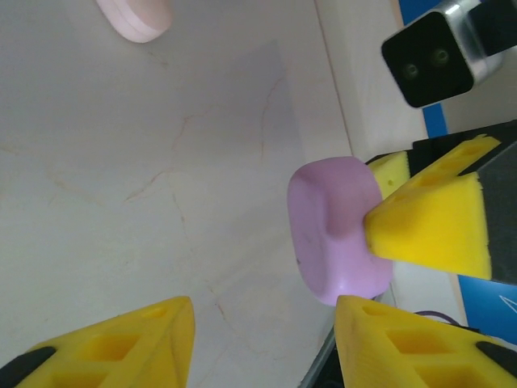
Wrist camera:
* **the purple case located at (336, 230) from gripper fingertips:** 4 cm
* **fingertips to the pink case located at (137, 18):** 19 cm
